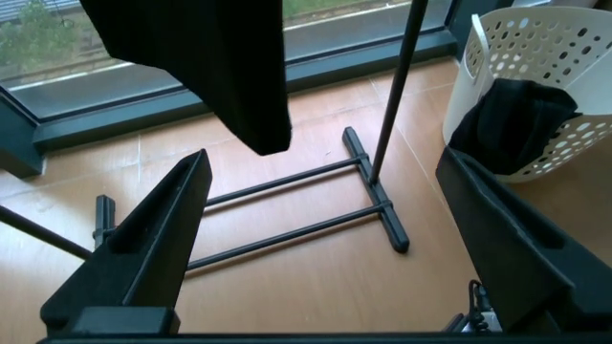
### Checking: how far is the surface at (34, 26) from my camera right now?
0.750m.

### Distance of the surface at (78, 231) from the lens?
0.803m.

### Give the depth of the surface at (473, 68) relative to the camera.
0.674m.

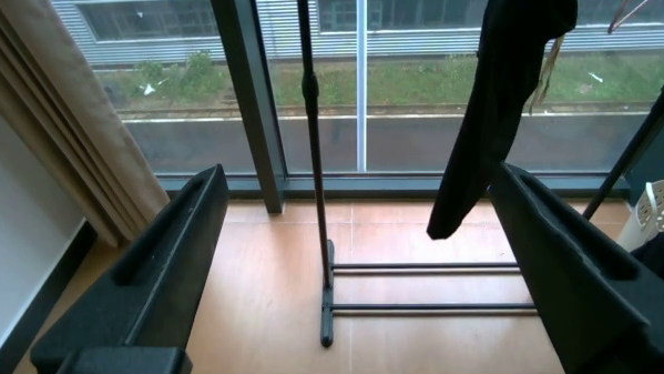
### Checking: how far is the surface at (405, 59) from my camera right now?
1.123m.

### Distance of the surface at (121, 209) from the lens?
1.285m.

### Give the depth of the surface at (96, 114) relative to the camera.
1.053m.

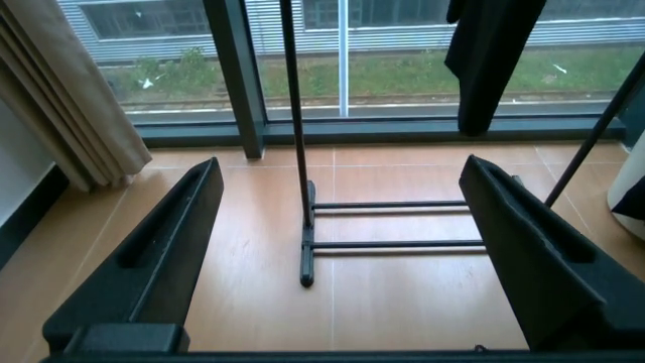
### Checking: how far is the surface at (259, 29) from my camera right now?
1.176m.

### Distance of the surface at (264, 148) from the lens?
1.349m.

### Give the depth of the surface at (423, 49) relative to the camera.
1.201m.

